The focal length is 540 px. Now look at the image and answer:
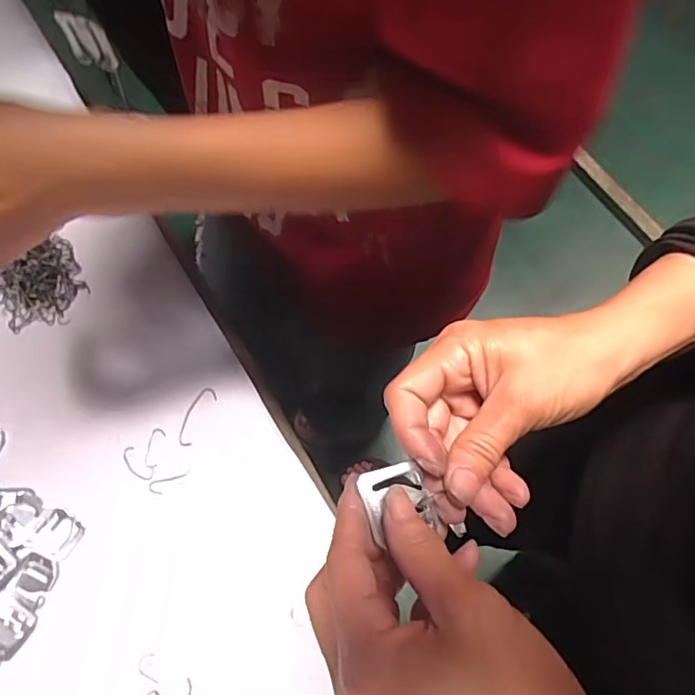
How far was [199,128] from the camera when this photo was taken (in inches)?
10.13

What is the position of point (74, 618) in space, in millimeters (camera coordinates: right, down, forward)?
(-196, 195, 385)

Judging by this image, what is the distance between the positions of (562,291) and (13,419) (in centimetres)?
109.4

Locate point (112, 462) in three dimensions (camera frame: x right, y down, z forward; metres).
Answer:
(-0.184, 0.090, 0.425)

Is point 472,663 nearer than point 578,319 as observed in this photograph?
Yes

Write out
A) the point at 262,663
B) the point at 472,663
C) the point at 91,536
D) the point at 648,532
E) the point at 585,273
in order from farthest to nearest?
1. the point at 585,273
2. the point at 91,536
3. the point at 262,663
4. the point at 648,532
5. the point at 472,663

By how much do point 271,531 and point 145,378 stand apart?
162 millimetres

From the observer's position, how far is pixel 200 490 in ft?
1.370

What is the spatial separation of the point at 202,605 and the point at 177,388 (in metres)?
0.166

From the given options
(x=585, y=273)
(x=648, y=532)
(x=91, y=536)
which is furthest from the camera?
(x=585, y=273)

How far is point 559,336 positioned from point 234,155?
6.78 inches

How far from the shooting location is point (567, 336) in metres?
0.240

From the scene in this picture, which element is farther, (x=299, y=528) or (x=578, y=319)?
(x=299, y=528)

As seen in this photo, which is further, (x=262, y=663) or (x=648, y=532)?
(x=262, y=663)

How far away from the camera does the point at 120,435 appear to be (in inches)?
17.00

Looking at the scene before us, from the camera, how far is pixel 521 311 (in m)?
1.229

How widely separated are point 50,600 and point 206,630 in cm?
11.7

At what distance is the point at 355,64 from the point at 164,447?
30.5 centimetres

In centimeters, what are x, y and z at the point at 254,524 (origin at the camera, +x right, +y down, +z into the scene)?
(-7.0, 13.3, 40.6)

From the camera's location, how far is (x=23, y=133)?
0.241 m

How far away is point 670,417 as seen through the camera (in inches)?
13.03

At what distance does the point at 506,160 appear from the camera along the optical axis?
0.835 feet

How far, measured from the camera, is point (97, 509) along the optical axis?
0.411m
